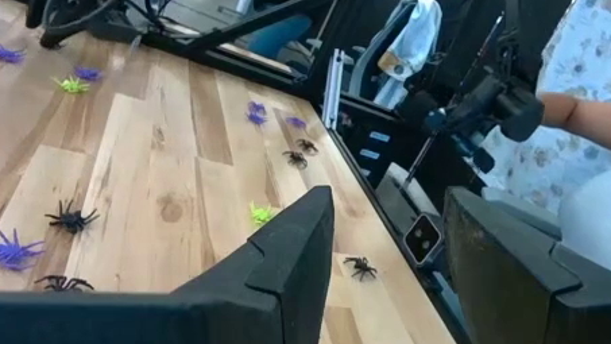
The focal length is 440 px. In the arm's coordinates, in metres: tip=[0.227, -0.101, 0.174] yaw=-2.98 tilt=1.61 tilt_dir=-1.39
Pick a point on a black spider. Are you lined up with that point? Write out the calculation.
Black spider: at (68, 219)
Going straight down, the gripper lands: below the picture
Error right in the picture ~ -0.150 m
Error up in the picture ~ 0.180 m
Picture right, in the arm's axes = (cos(yaw), sin(yaw)) = (cos(-2.98), sin(-2.98)) = (-0.987, -0.161)
Picture up, in the arm's axes = (-sin(yaw), cos(yaw)) = (0.161, -0.987)
Move = error right * picture right + error up * picture up = -0.150 * (-0.987, -0.161) + 0.180 * (0.161, -0.987) = (0.177, -0.154) m
Goal = tip + move = (0.227, -0.101) + (0.177, -0.154) = (0.404, -0.255) m
Length of the move = sqrt(0.177**2 + (-0.154)**2) = 0.235 m
Lined up (within 0.02 m)? 0.235 >= 0.02, so no
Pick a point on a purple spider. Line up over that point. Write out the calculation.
Purple spider: at (10, 255)
Going straight down, the gripper lands: below the picture
Error right in the picture ~ -0.156 m
Error up in the picture ~ 0.133 m
Picture right, in the arm's axes = (cos(yaw), sin(yaw)) = (cos(-2.98), sin(-2.98)) = (-0.987, -0.161)
Picture up, in the arm's axes = (-sin(yaw), cos(yaw)) = (0.161, -0.987)
Move = error right * picture right + error up * picture up = -0.156 * (-0.987, -0.161) + 0.133 * (0.161, -0.987) = (0.175, -0.106) m
Goal = tip + move = (0.227, -0.101) + (0.175, -0.106) = (0.402, -0.207) m
Length of the move = sqrt(0.175**2 + (-0.106)**2) = 0.205 m
Lined up to begin with (within 0.02 m)? 0.205 >= 0.02, so no
